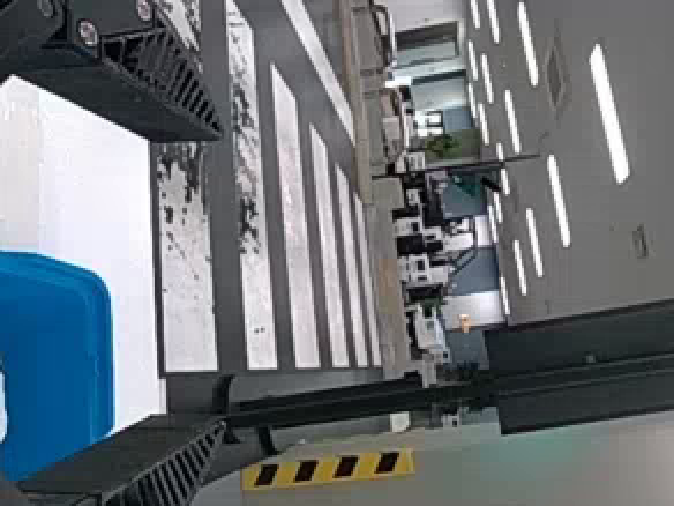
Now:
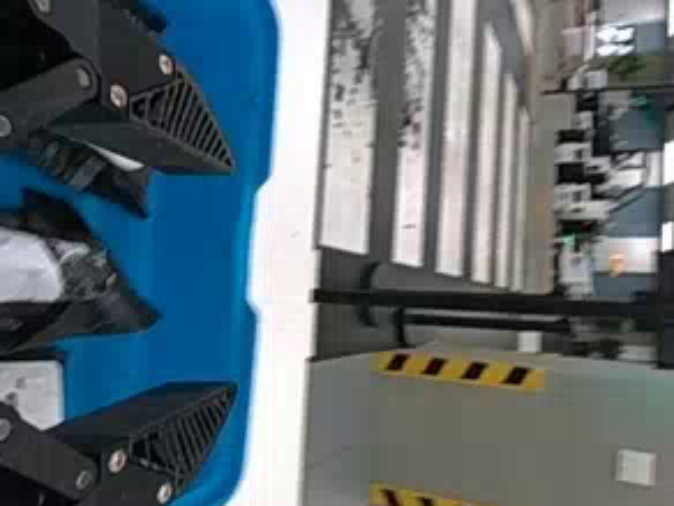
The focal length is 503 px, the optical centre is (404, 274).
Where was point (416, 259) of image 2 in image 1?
[273, 361]
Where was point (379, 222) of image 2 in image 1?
[227, 334]
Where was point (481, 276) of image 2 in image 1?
[341, 360]
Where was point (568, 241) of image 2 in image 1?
[419, 308]
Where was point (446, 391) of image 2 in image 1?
[322, 494]
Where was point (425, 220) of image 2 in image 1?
[274, 320]
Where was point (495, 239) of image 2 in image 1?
[349, 321]
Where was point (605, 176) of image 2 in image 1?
[442, 243]
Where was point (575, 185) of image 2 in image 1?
[415, 256]
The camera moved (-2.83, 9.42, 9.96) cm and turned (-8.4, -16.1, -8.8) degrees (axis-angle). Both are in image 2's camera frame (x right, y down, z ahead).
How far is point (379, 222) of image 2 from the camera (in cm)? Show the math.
Match in image 1: (227, 334)
Lens distortion: small
Corrected for the turn = (227, 334) rotated by (8.4, 16.1, 8.8) degrees = (374, 243)
Disparity in y = 243 − 222 = 21 px
Pixels from centre = 243 − 274 = -31 px
Depth = (focal length × move down − pixels from centre × move ahead) / disparity = (503 × 9.42 − (-31) × 9.96) / 21 = (4738.26 − (-308.76)) / 21 = 5047.02 / 21 = 240.3 cm
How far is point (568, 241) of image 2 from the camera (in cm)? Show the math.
Match in image 1: (419, 308)
Lens distortion: small
Corrected for the turn = (419, 308) rotated by (8.4, 16.1, 8.8) degrees = (565, 247)
Disparity in y = 247 − 241 = 6 px, too small to triangulate
Depth by eye ≈ 868.0 cm
